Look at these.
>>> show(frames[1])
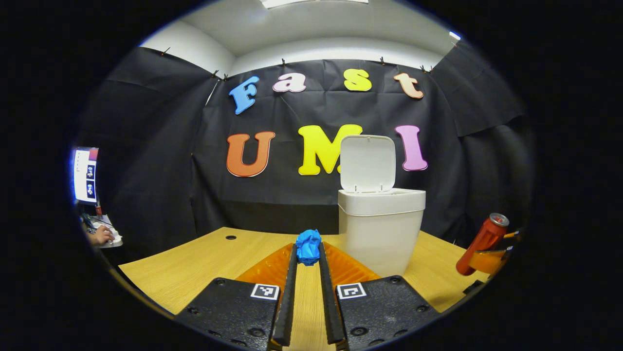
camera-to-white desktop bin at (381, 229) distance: 258 millimeters
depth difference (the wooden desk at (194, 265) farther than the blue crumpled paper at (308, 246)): 170 millimeters
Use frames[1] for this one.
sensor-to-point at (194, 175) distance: 749 millimeters
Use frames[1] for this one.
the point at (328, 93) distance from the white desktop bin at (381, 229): 884 millimeters
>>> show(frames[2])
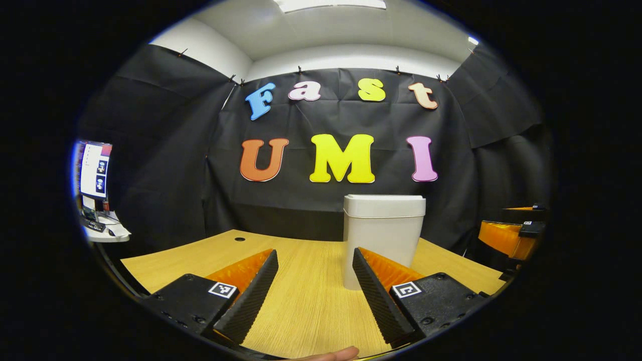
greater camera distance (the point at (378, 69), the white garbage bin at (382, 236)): the point at (378, 69)
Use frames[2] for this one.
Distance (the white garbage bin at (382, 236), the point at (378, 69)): 1315 millimeters
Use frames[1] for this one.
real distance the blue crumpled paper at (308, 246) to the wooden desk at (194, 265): 450 millimeters
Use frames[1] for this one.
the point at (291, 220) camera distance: 718 millimeters
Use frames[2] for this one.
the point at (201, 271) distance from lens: 290 millimeters
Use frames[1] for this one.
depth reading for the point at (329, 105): 792 millimeters
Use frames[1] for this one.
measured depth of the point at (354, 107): 797 millimeters
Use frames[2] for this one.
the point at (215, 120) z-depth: 897 millimeters
